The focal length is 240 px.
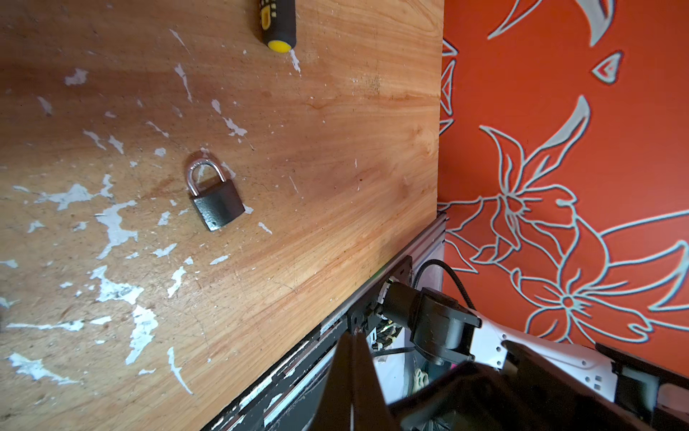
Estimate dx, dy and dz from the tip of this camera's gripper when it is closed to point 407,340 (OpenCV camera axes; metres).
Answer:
(0.131, 0.232, 0.454)

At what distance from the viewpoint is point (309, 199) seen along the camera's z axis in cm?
27.7

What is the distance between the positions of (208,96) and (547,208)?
62.6 cm

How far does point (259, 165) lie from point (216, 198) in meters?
0.051

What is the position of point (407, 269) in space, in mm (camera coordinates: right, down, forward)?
(118, 119, 499)

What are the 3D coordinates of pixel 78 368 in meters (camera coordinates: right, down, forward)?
(-0.172, 0.095, 0.153)

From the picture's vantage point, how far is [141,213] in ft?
0.541

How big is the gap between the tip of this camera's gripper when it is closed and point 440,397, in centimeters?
6.4

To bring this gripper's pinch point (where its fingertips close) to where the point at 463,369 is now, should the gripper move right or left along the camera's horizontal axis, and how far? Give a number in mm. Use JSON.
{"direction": "right", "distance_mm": 62}

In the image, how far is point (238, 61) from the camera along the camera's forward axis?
0.197 m

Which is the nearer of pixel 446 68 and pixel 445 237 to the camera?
pixel 446 68

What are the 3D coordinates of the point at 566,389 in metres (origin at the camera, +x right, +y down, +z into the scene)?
(0.099, 0.078, 0.110)

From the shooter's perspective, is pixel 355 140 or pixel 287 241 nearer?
pixel 287 241

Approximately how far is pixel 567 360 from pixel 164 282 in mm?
482

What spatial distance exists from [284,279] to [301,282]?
26 mm

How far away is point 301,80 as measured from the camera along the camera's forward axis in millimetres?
245

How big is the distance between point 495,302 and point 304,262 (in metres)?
0.597

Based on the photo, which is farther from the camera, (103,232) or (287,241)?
(287,241)

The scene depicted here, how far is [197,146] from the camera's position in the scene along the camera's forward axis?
0.604 feet

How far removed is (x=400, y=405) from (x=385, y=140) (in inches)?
12.70

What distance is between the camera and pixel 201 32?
0.573 ft

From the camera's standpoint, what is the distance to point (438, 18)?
0.450m

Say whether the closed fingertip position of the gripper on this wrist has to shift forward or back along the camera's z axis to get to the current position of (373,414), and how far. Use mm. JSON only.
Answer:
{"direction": "back", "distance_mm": 35}

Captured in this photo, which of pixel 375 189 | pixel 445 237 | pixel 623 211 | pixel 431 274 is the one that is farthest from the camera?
pixel 445 237

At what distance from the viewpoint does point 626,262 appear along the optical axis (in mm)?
456

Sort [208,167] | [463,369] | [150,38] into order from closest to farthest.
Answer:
[463,369]
[150,38]
[208,167]

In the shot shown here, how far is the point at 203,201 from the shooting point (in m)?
0.183
